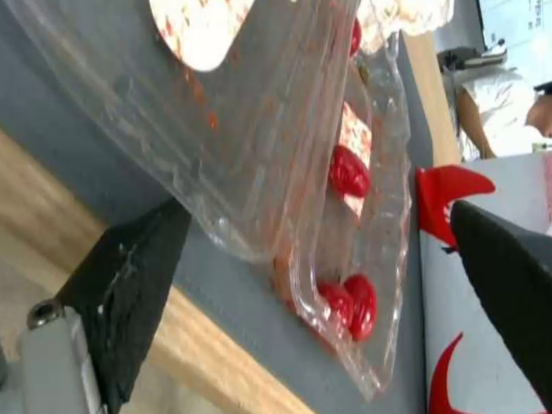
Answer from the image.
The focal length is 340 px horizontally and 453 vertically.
The depth of the tray at (259, 119) is 16.5 cm.
The depth of the surface at (485, 168) is 36.5 cm.
The depth of the surface at (497, 70) is 187.0 cm.
The depth of the surface at (404, 395) is 29.2 cm.
The depth of the surface at (26, 245) is 9.3 cm.
The depth of the surface at (75, 49) is 10.2 cm.
